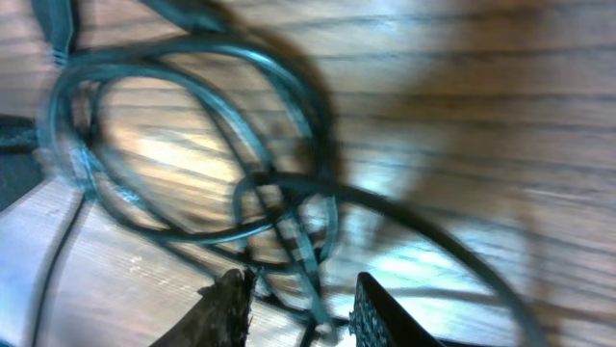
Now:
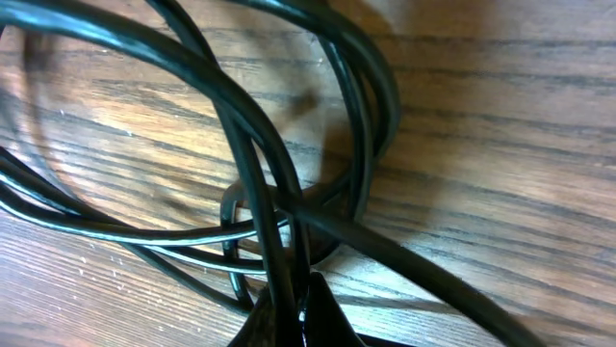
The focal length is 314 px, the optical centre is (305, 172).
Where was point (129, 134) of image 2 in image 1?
[163, 163]
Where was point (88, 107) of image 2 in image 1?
[135, 144]
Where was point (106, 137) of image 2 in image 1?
[148, 165]
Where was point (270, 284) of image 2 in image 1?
moved
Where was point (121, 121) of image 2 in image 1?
[157, 154]
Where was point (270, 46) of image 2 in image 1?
[252, 102]
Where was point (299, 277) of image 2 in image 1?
moved
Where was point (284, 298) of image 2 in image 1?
on the gripper
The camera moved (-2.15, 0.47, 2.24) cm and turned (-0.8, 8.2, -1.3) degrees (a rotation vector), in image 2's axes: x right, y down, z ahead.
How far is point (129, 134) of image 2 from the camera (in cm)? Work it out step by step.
Same point in image 1: (163, 163)
Lens distortion: small
Corrected for the turn = (163, 163) rotated by (0.8, -8.2, 1.3) degrees = (105, 154)
Parallax in x = 105 - 129 = -24 px
Pixels from centre = 105 - 305 = -200 px
Depth = (focal length × move right - pixels from centre × move ahead) / parallax = (314 × (-2.15) - (-200) × 2.24) / (-24) = (-675.1 - (-448)) / (-24) = -227.1 / (-24) = 9.5 cm
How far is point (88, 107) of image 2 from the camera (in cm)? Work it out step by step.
Same point in image 1: (135, 144)
Lens distortion: small
Corrected for the turn = (135, 144) rotated by (0.8, -8.2, 1.3) degrees = (72, 132)
Parallax in y = 132 - 107 = 25 px
Pixels from centre = 132 - 172 = -40 px
Depth = (focal length × move down - pixels from centre × move ahead) / parallax = (314 × 0.47 - (-40) × 2.24) / 25 = (147.58 - (-89.6)) / 25 = 237.18 / 25 = 9.5 cm
